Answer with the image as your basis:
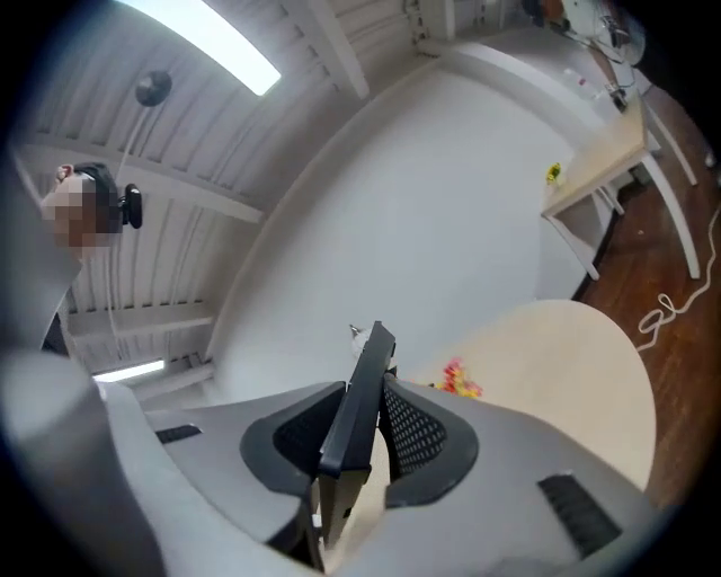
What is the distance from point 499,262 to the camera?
1062 millimetres

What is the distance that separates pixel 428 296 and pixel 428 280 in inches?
5.03

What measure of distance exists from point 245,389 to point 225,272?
170.7 centimetres

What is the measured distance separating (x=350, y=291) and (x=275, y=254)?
0.93 meters

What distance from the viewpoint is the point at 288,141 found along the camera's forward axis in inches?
52.75

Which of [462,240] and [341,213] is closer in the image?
[462,240]

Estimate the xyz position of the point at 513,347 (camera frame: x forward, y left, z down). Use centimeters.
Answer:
(39.6, -44.5, 16.8)

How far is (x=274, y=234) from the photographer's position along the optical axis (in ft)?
5.38

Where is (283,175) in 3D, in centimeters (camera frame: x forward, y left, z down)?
(145.3, 82.3, -119.2)

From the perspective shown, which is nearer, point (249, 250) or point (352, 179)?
point (352, 179)

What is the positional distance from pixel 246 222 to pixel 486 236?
234.4cm

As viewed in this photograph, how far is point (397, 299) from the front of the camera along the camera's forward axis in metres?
1.31

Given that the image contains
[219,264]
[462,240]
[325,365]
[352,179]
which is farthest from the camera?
[219,264]

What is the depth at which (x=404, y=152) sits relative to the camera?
1.21 m

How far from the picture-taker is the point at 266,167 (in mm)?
1405

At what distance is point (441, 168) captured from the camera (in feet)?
3.74

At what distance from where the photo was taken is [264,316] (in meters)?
1.75
